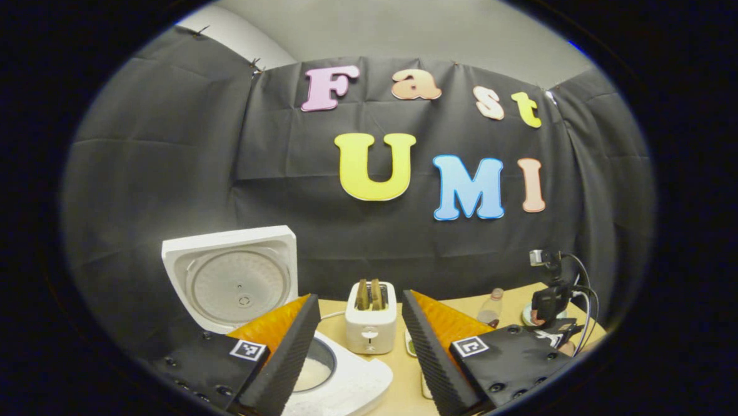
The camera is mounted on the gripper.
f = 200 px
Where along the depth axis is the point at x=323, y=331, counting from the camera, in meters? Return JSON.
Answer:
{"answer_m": 0.544}
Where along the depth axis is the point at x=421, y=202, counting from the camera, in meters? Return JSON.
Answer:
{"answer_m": 0.835}
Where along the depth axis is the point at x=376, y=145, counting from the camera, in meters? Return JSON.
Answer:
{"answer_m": 0.837}
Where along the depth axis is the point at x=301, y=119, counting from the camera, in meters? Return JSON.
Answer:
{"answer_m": 0.830}
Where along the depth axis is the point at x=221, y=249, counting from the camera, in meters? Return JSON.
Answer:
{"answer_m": 0.249}
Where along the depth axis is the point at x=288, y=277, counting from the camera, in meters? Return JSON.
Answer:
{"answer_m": 0.380}
